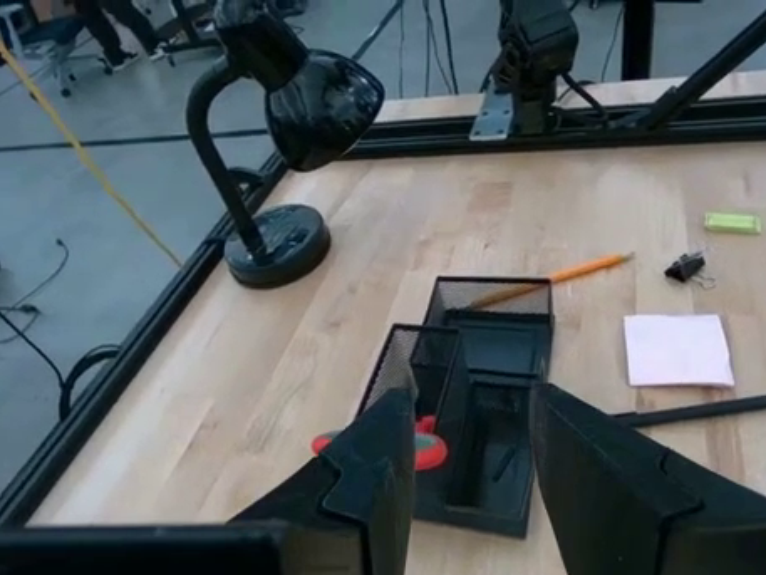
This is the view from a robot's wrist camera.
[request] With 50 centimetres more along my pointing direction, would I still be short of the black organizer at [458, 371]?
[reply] Nope.
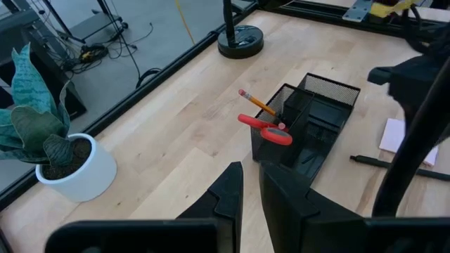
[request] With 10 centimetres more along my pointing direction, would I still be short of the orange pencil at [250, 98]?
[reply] Yep.
